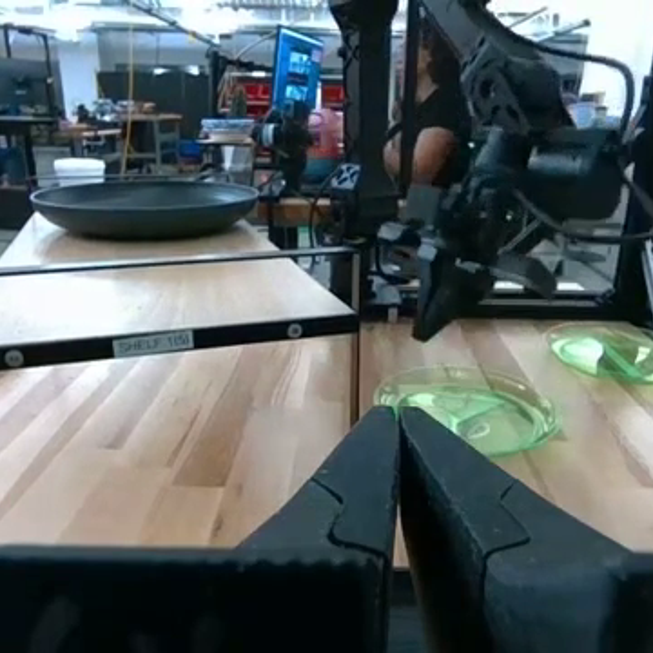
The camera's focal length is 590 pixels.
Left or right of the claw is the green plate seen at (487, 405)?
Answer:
Right.
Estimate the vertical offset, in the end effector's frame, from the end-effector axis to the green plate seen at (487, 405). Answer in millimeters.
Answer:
Down: 189 mm.
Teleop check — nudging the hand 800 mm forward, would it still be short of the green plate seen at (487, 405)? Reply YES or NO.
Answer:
NO.
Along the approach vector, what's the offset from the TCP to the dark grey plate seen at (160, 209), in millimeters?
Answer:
327 mm.
